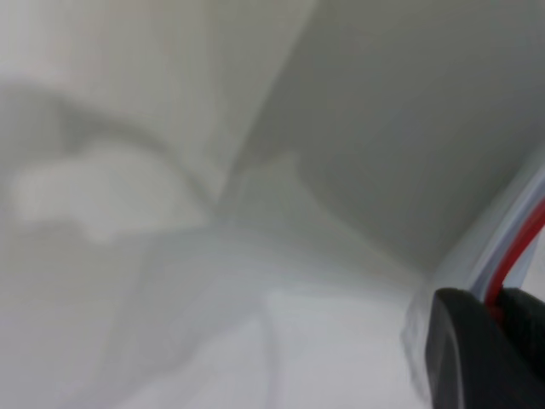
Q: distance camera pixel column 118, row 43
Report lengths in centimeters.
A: 18.1 cm
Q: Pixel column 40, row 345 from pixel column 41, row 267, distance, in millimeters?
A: 28 mm
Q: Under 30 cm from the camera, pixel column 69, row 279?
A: yes
